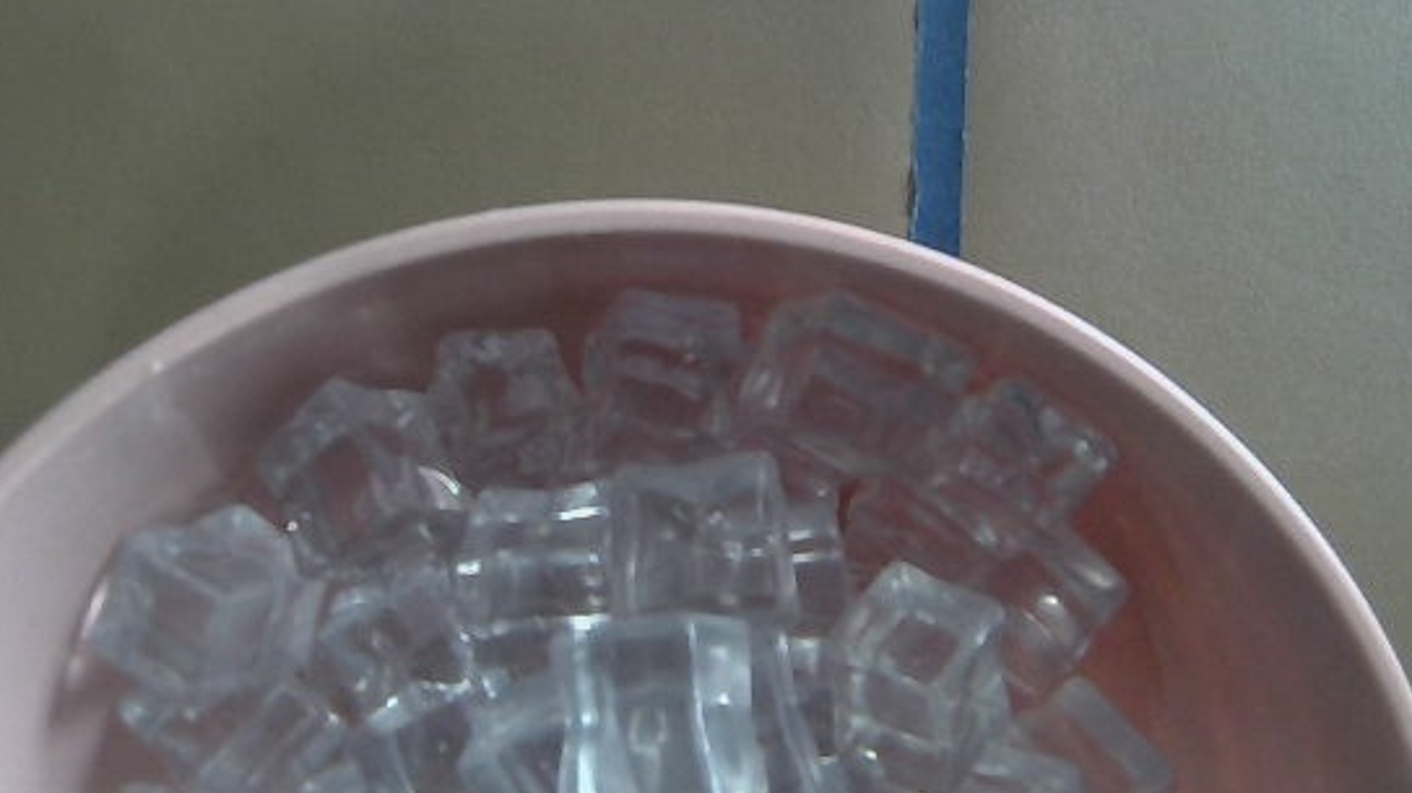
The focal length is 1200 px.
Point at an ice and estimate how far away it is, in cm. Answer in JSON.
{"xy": [916, 666], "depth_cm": 17.6}
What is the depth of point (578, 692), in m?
0.162
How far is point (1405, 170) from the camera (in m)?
0.241
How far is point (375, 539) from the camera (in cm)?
18.4
